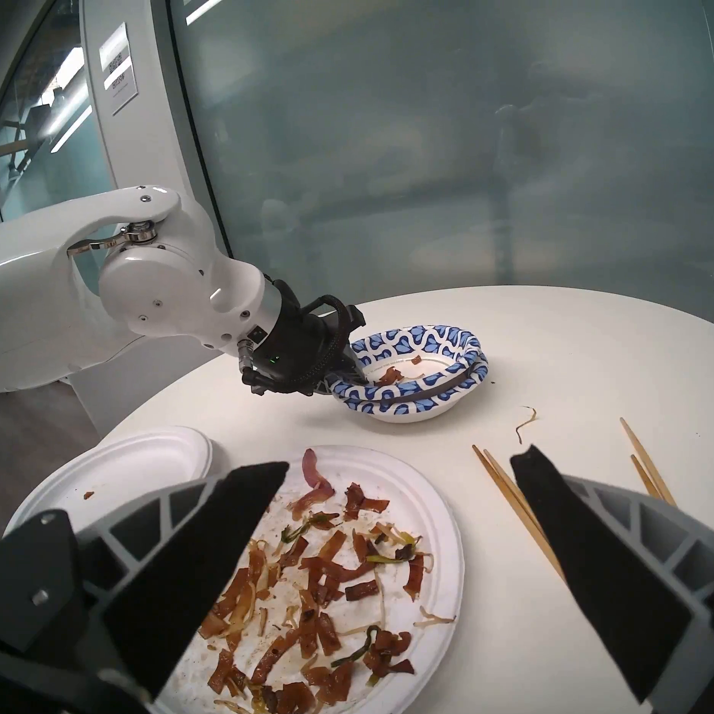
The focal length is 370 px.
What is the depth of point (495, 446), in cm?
34.6
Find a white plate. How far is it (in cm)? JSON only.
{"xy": [363, 709], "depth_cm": 15.7}
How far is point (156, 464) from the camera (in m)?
0.411
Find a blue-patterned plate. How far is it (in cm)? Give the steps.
Position in the image: (431, 392)
Endpoints: (328, 387), (487, 362)
Size in pixels = √((487 - 328)² + (387 - 362)²) = 161 px
Actual size ≈ 17.0 cm
Distance = focal length × actual size / size in pixels = 370 × 17.0 / 161 = 39.1 cm
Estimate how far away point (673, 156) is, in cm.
57.7
